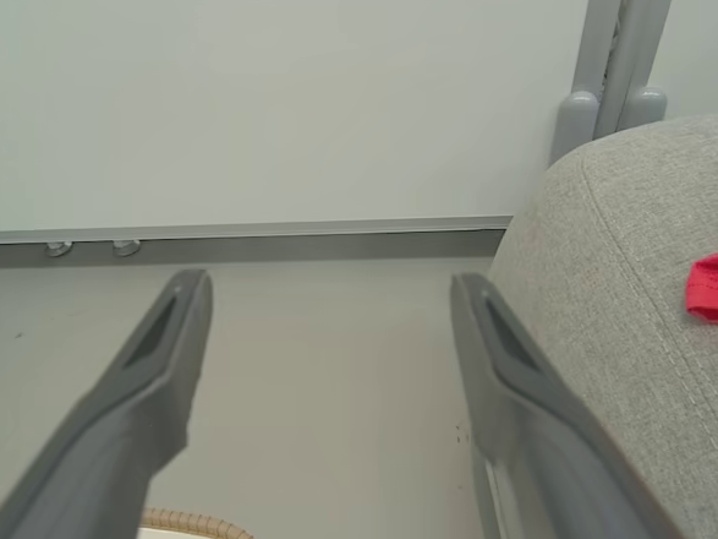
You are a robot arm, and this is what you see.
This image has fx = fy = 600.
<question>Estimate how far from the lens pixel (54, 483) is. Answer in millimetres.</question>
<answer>approximately 67 mm</answer>
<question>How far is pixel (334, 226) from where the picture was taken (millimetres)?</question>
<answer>approximately 739 mm</answer>
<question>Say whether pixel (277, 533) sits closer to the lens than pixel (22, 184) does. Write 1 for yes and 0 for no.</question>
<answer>1</answer>
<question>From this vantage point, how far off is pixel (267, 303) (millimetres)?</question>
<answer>approximately 741 mm</answer>
